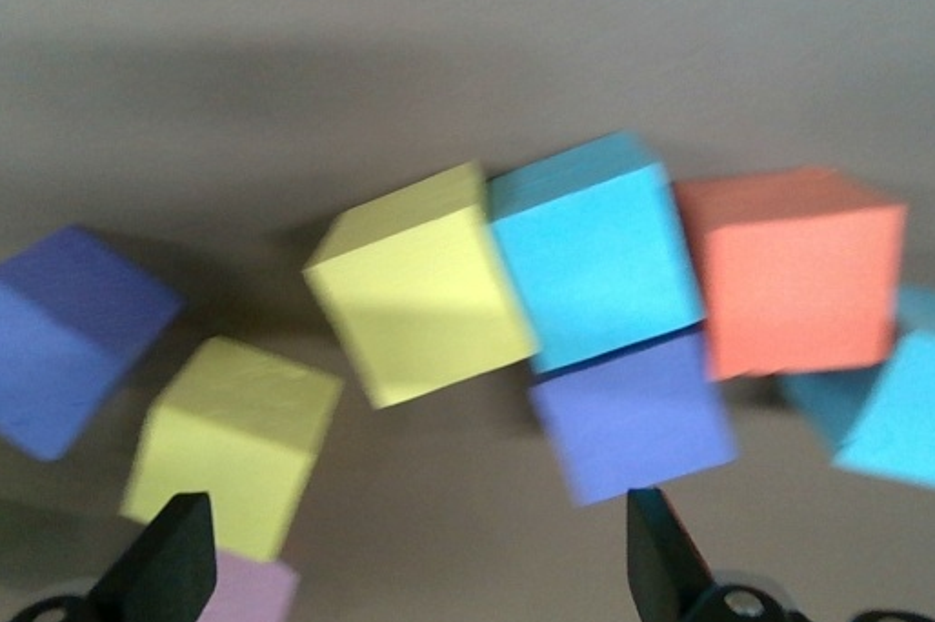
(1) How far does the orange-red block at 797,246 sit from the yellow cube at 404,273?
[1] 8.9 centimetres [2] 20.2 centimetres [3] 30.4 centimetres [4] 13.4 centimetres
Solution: 4
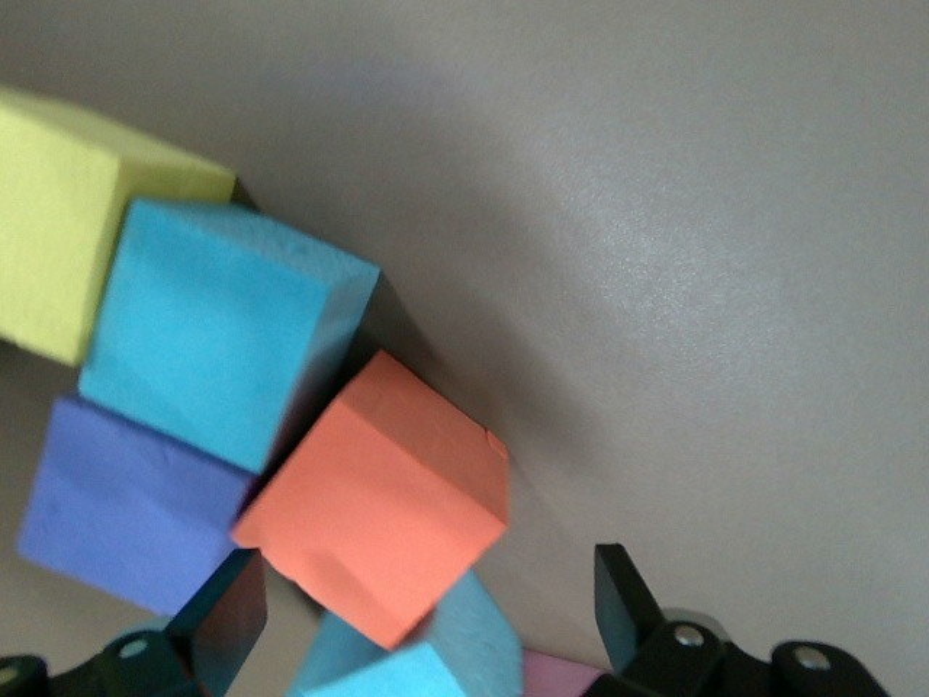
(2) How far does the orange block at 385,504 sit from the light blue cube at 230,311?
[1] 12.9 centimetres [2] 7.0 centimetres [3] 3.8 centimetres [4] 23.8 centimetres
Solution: 2
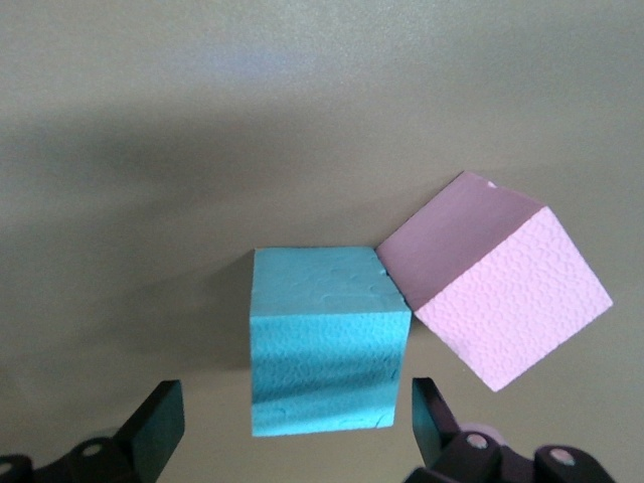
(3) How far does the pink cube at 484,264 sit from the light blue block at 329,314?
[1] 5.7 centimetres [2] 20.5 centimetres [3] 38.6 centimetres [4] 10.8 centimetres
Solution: 1
